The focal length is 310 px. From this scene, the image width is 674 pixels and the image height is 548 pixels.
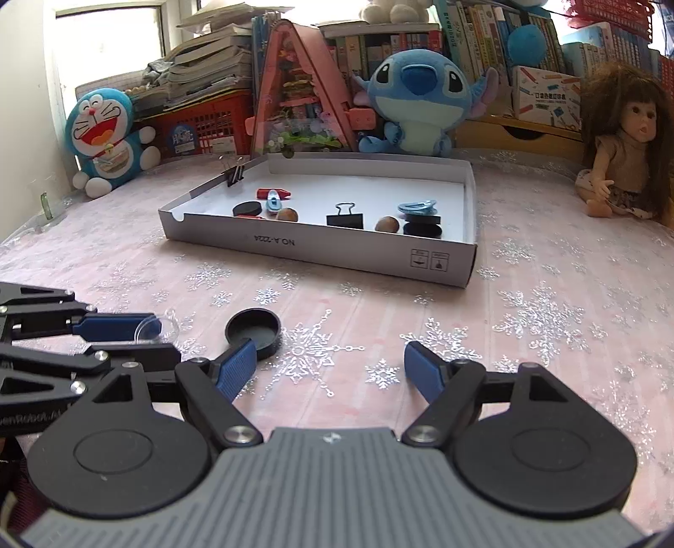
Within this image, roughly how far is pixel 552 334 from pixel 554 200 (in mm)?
261

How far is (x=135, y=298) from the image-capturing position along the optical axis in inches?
8.95

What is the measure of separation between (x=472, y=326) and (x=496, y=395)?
0.344 feet

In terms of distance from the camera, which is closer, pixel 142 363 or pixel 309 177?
pixel 142 363

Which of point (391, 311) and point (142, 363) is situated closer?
point (142, 363)

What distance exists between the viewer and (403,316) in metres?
0.194

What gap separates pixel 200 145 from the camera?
0.608m

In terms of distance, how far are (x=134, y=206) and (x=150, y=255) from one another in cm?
20.2

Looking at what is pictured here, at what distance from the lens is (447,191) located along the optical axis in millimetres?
357

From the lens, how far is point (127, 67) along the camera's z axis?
1.950ft

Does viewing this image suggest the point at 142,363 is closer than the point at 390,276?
Yes

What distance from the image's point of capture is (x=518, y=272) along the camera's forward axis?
220 millimetres

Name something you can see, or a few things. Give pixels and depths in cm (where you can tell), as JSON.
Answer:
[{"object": "Doraemon plush", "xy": [103, 135], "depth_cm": 49.3}, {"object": "shallow white box", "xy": [468, 198]}, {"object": "doll", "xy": [624, 143]}, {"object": "cap", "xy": [253, 331]}, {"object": "pink triangular model house", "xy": [295, 93], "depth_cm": 42.7}, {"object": "Stitch plush", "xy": [421, 101], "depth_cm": 35.6}]

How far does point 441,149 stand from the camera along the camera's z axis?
15.10 inches

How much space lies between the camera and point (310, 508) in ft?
0.125

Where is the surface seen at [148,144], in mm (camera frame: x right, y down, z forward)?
(-436, -293, 603)

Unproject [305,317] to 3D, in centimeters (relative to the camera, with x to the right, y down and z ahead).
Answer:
(-1.9, 3.1, 19.9)

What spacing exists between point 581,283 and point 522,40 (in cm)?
42.0
